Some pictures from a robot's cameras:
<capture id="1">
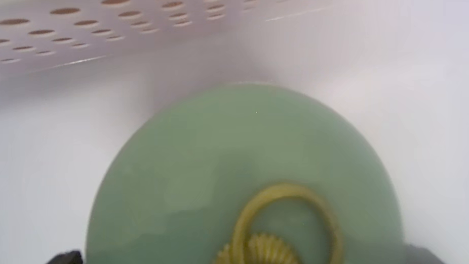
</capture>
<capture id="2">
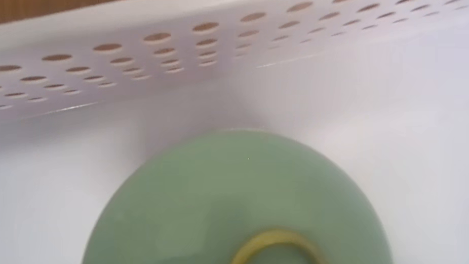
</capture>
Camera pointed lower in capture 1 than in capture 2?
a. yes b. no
a
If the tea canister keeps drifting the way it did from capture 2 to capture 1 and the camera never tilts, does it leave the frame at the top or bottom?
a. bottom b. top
b
